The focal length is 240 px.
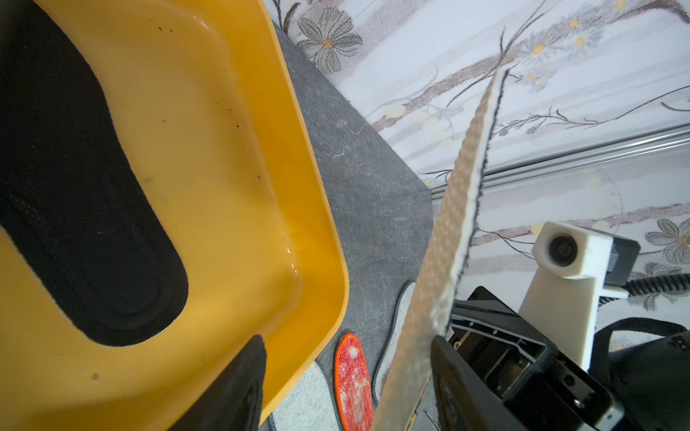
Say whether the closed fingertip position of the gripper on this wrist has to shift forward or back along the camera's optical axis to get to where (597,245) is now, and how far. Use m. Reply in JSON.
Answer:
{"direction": "forward", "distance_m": 0.050}

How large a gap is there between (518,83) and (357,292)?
0.507 meters

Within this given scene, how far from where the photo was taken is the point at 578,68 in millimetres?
459

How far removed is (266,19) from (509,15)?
387 mm

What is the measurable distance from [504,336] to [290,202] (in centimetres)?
22.4

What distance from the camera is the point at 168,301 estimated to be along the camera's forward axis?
18.6 centimetres

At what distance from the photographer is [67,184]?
0.156m

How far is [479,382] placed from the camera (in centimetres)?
7.0

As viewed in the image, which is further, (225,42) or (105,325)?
(225,42)

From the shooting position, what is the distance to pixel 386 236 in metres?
0.526

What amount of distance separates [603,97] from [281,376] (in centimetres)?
76.5

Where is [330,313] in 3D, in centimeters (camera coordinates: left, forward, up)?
(2.2, 25.9, -10.1)

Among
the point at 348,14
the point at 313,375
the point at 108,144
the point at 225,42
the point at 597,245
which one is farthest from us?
the point at 348,14

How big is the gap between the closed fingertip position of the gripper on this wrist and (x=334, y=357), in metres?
0.281

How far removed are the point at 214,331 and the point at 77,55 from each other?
22.0 cm

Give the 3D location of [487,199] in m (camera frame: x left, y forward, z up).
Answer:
(-0.442, 0.782, 0.041)

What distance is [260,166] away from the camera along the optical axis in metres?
0.275

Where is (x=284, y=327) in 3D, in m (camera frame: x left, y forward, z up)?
(0.071, 0.257, -0.114)

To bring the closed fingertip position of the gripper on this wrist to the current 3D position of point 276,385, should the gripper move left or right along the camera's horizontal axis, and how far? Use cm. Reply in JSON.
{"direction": "left", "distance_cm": 6.0}

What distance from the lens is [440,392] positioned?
8.1 cm

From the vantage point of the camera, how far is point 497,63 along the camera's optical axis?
453mm

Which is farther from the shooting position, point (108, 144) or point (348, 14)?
point (348, 14)

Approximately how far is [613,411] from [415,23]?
0.471 m

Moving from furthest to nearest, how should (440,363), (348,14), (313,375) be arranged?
1. (348,14)
2. (313,375)
3. (440,363)

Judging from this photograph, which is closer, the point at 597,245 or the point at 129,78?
the point at 597,245

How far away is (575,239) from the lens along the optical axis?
0.507 feet

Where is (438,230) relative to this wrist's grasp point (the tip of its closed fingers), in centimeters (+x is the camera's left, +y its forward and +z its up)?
(-3.7, 0.7, 4.4)
